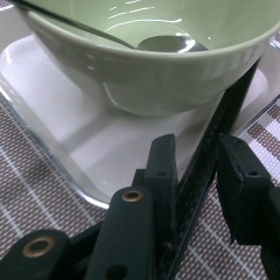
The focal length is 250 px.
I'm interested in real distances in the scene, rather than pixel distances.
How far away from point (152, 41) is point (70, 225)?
107 millimetres

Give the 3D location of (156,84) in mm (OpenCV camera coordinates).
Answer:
(6, -20, 91)

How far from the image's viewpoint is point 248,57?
0.090 m

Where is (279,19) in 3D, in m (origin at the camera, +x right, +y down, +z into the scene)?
(0.056, -0.049, 0.095)

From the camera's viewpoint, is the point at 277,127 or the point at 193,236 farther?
the point at 277,127

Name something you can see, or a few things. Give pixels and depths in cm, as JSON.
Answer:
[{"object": "spoon", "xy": [159, 43], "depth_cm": 14.5}, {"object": "white tray", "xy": [70, 140], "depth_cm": 14.0}]

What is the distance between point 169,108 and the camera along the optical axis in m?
0.112

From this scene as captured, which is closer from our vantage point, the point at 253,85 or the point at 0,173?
the point at 0,173

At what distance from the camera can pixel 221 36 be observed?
0.154m

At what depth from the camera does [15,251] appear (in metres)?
0.058

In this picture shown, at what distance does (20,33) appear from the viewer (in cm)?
17.4

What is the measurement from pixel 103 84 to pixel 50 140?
0.056 meters

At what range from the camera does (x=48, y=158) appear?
0.136 metres

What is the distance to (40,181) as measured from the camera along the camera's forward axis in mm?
129

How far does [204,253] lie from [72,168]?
75 millimetres

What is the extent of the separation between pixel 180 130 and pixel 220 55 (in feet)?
0.226

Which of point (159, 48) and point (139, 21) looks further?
point (139, 21)

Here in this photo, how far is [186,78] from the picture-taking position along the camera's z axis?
8.8 cm
